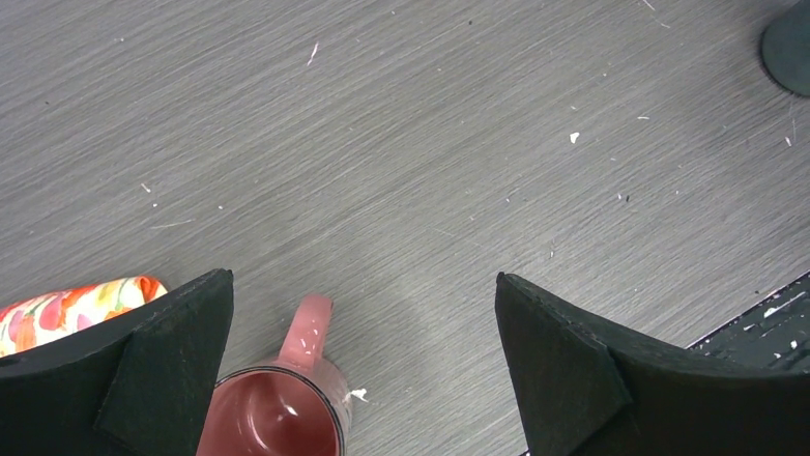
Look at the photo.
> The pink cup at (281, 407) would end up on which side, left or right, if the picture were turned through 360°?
left
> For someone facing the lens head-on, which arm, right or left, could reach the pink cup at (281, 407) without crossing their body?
right
